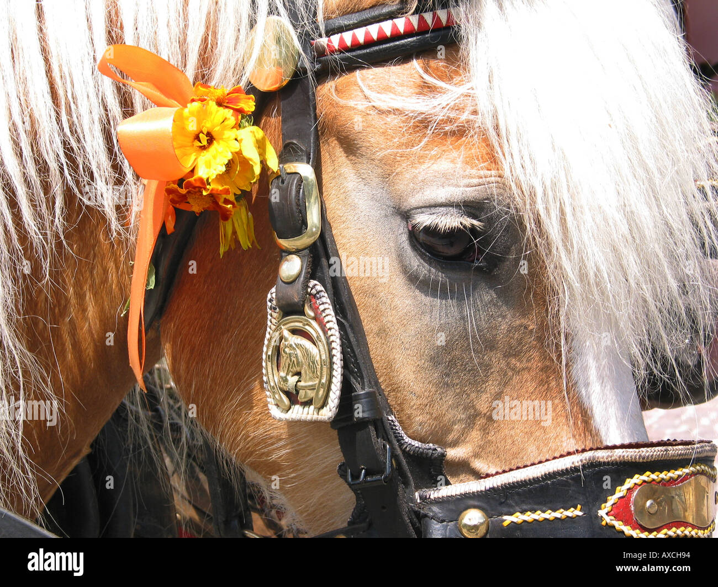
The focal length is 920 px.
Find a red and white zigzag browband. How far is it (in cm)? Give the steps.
Pixel: (383, 32)
Edge pixels: (315, 48), (452, 16)
Size in the image = √((452 − 315)² + (48 − 16)²) = 141 px
Real size ≈ 7.9 cm
Distance from the camera = focal length × real size ÷ size in the image = 920 × 7.9 ÷ 141 = 51.5 cm
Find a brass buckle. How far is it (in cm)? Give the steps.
Pixel: (310, 209)
Edge pixels: (302, 250), (306, 164)
Size in the image = √((306 − 302)² + (250 − 164)²) = 86 px
Real size ≈ 4.7 cm
Distance from the camera = focal length × real size ÷ size in the image = 920 × 4.7 ÷ 86 = 50.3 cm
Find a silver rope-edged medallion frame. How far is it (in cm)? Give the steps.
Pixel: (302, 359)
Edge pixels: (302, 420), (311, 281)
Size in the image = √((311 − 302)² + (420 − 281)²) = 139 px
Real size ≈ 7.7 cm
Distance from the camera = focal length × real size ÷ size in the image = 920 × 7.7 ÷ 139 = 51.0 cm
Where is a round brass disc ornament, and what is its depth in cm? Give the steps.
Pixel: (273, 55)
Edge pixels: (269, 91), (278, 16)
Size in the image = √((278 − 269)² + (91 − 16)²) = 76 px
Real size ≈ 4.2 cm
Distance from the camera = focal length × real size ÷ size in the image = 920 × 4.2 ÷ 76 = 50.8 cm
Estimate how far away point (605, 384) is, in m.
0.509
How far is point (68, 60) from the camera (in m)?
0.505
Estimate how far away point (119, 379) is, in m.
0.580
